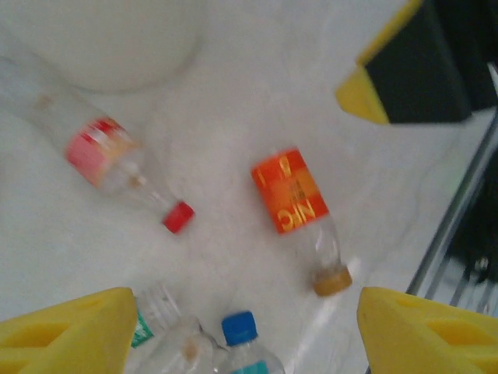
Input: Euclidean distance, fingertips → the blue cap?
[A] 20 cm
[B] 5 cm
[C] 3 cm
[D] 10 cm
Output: [A] 20 cm
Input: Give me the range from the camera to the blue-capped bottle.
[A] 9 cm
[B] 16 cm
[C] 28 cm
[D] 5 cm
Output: [C] 28 cm
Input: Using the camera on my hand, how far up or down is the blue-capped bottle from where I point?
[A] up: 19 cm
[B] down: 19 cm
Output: [B] down: 19 cm
